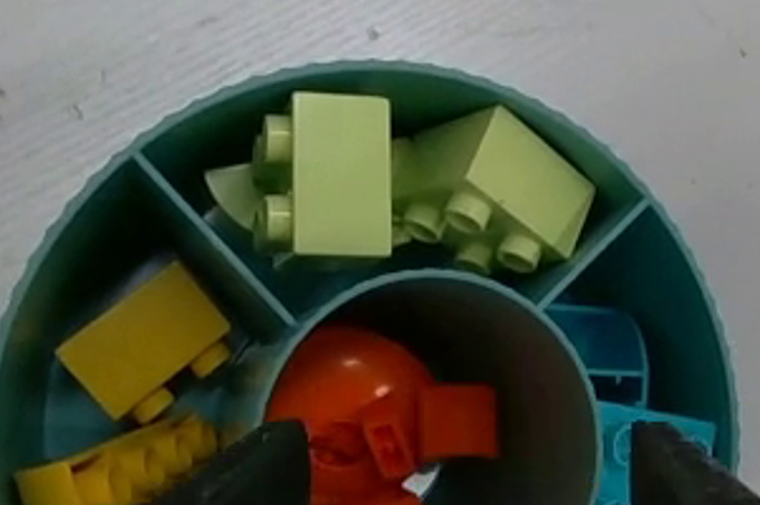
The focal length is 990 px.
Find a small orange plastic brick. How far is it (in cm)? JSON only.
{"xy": [458, 422], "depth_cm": 21.9}
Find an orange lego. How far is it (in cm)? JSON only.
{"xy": [167, 326], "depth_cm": 20.9}
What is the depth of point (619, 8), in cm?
31.4
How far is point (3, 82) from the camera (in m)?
0.26
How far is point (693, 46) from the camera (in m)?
0.32
